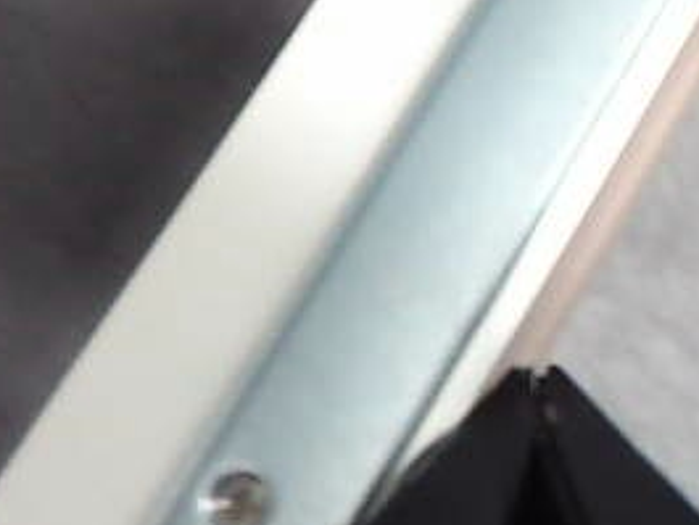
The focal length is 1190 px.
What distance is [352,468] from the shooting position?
12.0 centimetres

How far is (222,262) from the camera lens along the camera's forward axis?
12.5 centimetres

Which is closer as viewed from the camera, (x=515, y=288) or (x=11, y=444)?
(x=515, y=288)

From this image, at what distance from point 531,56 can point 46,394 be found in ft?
0.444

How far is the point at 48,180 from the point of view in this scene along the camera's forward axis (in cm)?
23.0

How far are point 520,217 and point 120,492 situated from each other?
0.047 m

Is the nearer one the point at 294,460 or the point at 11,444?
the point at 294,460

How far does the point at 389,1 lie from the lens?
0.124 meters

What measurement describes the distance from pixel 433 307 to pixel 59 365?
12.3 cm

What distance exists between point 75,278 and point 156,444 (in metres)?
0.110

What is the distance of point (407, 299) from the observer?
12.1 cm

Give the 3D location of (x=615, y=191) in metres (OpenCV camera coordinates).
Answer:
(0.029, -0.008, 0.128)

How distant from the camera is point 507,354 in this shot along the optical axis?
0.120 meters

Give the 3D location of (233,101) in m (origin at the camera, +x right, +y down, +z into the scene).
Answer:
(-0.022, -0.031, 0.230)

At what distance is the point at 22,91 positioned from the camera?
232mm

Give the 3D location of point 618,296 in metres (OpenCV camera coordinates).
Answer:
(0.052, 0.007, 0.230)

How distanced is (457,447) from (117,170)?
13.5cm

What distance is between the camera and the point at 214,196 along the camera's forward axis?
12.5 centimetres

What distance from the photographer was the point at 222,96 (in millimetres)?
230
